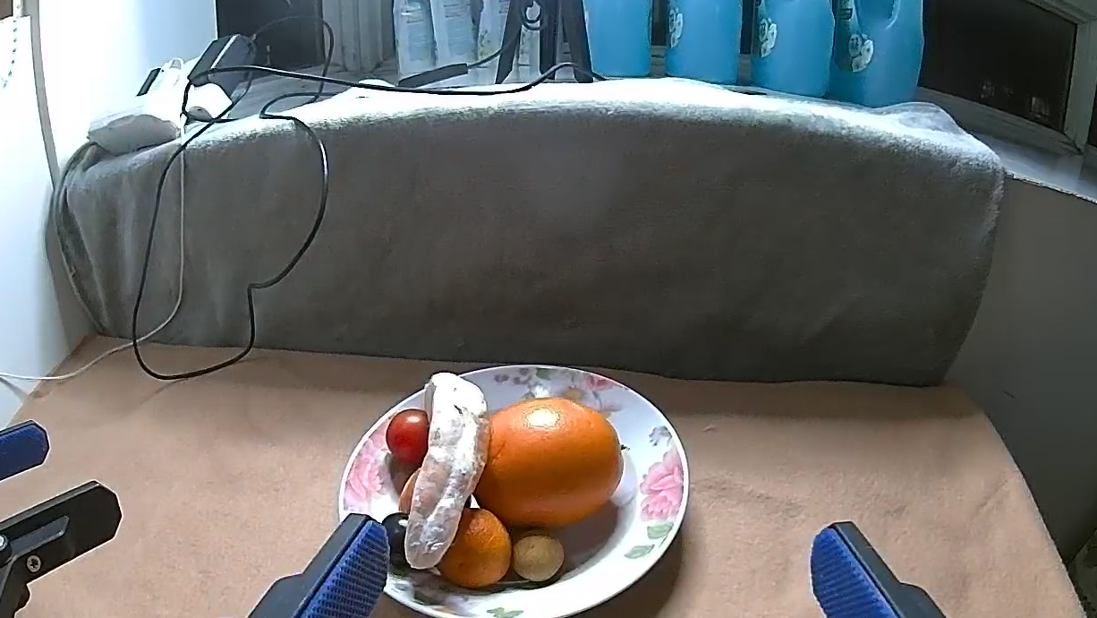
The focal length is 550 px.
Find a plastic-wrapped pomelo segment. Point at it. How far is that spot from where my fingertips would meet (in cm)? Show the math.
Where the fingertips would meet: pixel (601, 523), depth ≈ 12.9 cm
Plastic-wrapped pomelo segment: pixel (449, 478), depth ≈ 21.8 cm
Ahead = object depth − fingertip depth = 21.8 − 12.9 = 8.9 cm
Right of the fingertips ≈ -6.2 cm
Down from the fingertips ≈ 0.7 cm
Total distance = √(ahead² + right² + down²) = √(8.9² + (-6.2)² + 0.7²) = 10.9 cm
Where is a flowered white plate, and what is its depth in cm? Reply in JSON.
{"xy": [664, 496], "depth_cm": 26.0}
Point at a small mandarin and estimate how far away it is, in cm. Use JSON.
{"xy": [480, 550], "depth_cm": 22.2}
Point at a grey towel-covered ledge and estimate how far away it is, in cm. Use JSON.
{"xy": [539, 210], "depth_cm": 32.7}
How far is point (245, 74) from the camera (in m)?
0.400
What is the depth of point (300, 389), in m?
0.369
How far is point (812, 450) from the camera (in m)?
0.315
